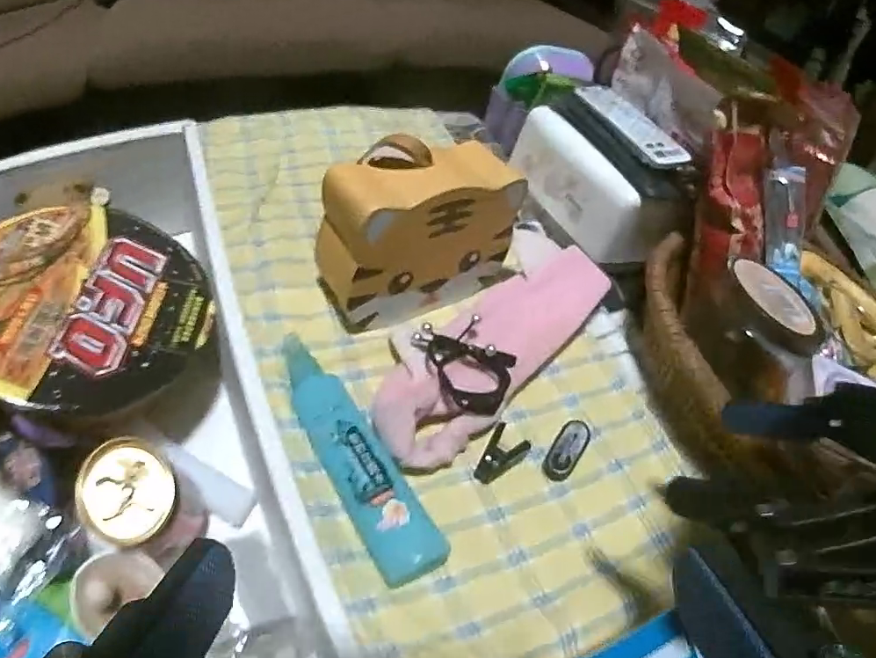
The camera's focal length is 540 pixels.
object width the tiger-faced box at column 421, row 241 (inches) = 6.0
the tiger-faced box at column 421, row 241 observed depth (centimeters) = 33.8
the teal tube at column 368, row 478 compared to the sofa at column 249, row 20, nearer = teal tube
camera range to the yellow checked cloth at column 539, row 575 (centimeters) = 29.6
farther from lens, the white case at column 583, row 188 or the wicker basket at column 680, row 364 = white case
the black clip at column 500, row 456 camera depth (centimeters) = 32.5
